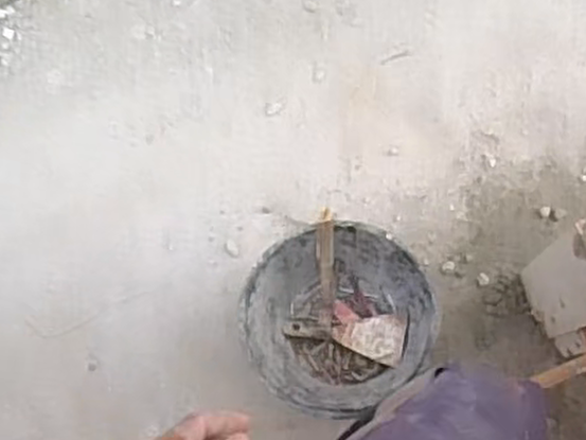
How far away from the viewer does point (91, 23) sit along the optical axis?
1484mm

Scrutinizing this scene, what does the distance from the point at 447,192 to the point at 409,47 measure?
0.868 ft

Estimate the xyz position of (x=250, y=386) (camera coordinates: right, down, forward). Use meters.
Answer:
(-0.067, 0.275, 1.330)

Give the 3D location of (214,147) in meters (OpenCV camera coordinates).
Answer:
(-0.125, -0.118, 1.415)

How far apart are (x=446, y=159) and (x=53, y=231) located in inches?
26.52

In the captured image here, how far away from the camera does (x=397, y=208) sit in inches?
53.96

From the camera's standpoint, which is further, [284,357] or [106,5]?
[106,5]

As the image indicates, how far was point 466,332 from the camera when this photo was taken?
1.33 meters

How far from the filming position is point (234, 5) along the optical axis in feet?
4.81

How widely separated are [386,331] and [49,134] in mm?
661

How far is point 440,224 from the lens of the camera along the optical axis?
4.450ft

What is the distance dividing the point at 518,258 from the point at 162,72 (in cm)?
68.5

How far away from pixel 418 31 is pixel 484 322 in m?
0.52

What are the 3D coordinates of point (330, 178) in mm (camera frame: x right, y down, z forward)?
(68, -69, 1403)

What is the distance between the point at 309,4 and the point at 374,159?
0.968 ft

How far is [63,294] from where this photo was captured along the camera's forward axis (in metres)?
1.42

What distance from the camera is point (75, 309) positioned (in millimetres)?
1412

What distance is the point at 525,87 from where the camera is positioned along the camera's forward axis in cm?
139.4

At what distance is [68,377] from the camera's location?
1388mm

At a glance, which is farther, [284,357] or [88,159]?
[88,159]
